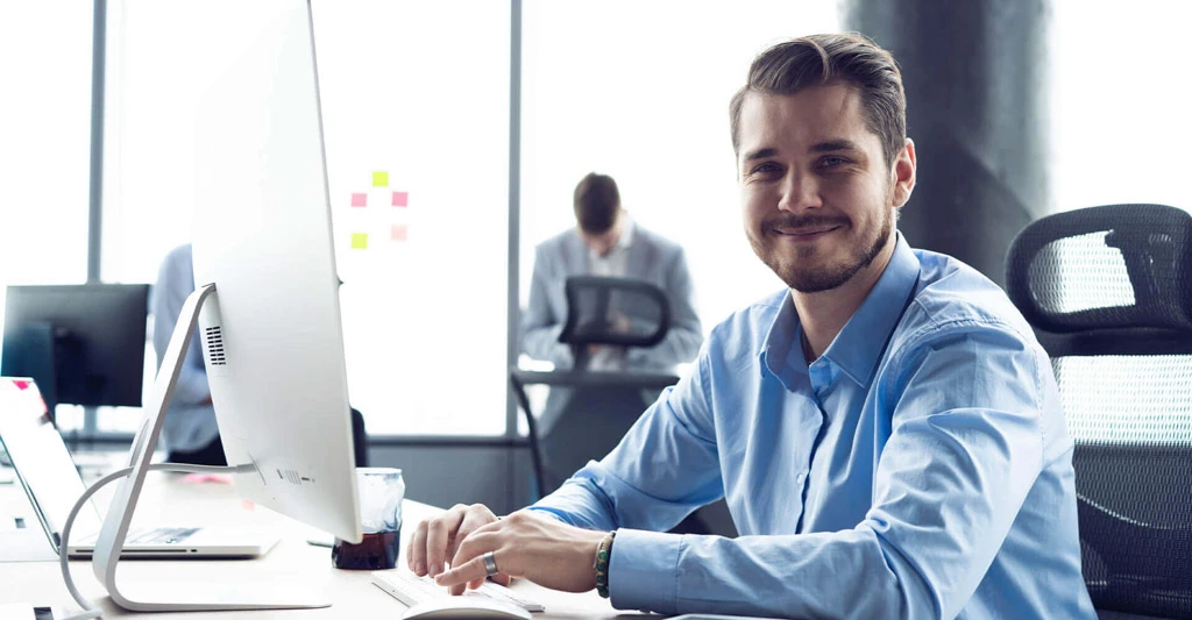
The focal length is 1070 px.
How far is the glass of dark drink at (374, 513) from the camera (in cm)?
126.2
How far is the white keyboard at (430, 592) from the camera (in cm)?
110.3
